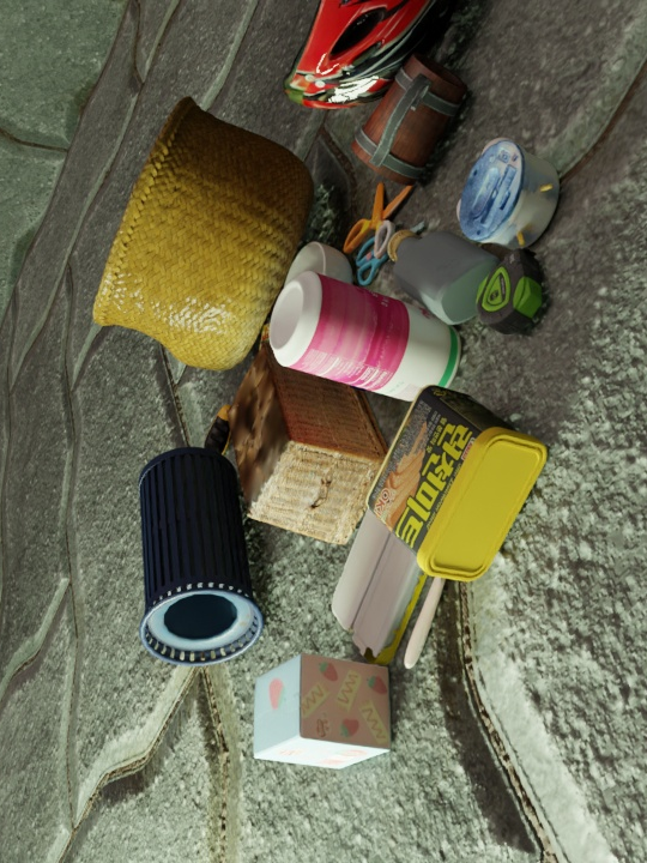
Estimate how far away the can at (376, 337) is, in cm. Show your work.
Edges: (271, 311), (457, 367)
Real size across the view ≈ 17.9 cm
Size in the image = √((457 − 271)² + (367 − 311)²) = 194 px
Focal length ≈ 1100 px
Distance from the camera = focal length × real size / size in the image = 1100 × 17.9 / 194 = 101.5 cm
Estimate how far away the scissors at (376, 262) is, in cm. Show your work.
Edges: (420, 221), (357, 284)
Real size across the view ≈ 9.6 cm
Size in the image = √((420 − 357)² + (284 − 221)²) = 89 px
Distance from the camera = focal length × real size / size in the image = 1100 × 9.6 / 89 = 118.7 cm
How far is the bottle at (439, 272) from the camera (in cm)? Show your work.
Edges: (392, 260), (477, 296)
Real size across the view ≈ 8.7 cm
Size in the image = √((477 − 392)² + (296 − 260)²) = 92 px
Distance from the camera = focal length × real size / size in the image = 1100 × 8.7 / 92 = 104.0 cm
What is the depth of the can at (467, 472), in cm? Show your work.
Edges: (501, 419), (419, 567)
Real size across the view ≈ 13.9 cm
Size in the image = √((501 − 419)² + (567 − 419)²) = 169 px
Distance from the camera = focal length × real size / size in the image = 1100 × 13.9 / 169 = 90.5 cm
